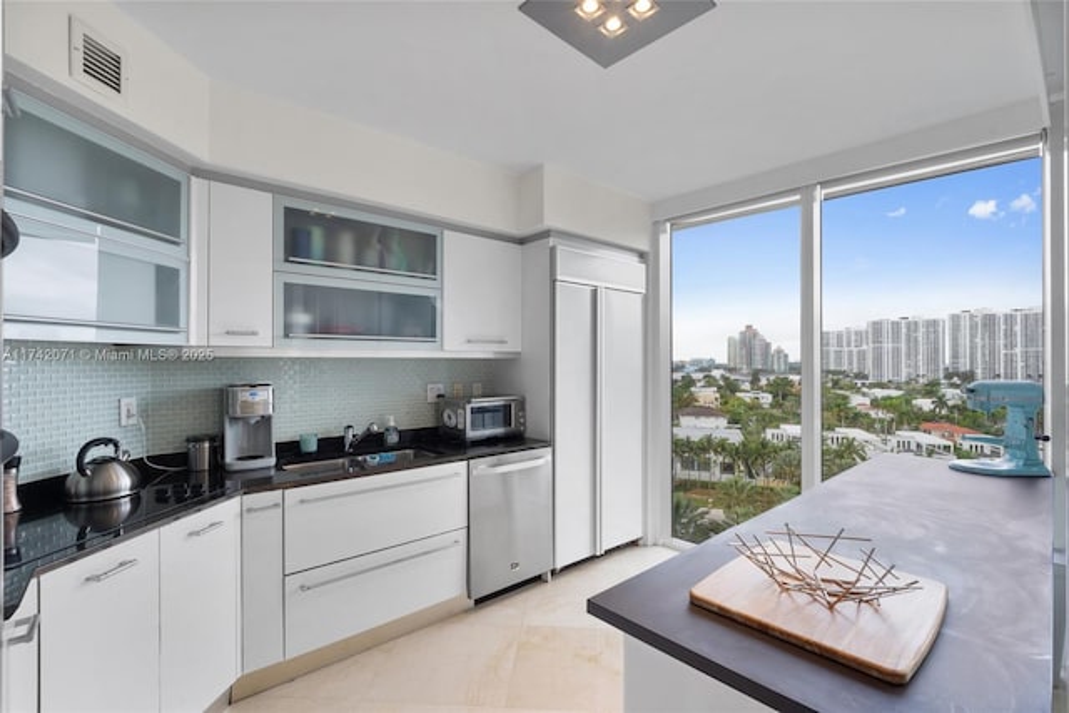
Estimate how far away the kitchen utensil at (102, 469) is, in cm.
183.8
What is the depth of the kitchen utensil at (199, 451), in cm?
223.6
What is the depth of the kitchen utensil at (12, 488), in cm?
167.0
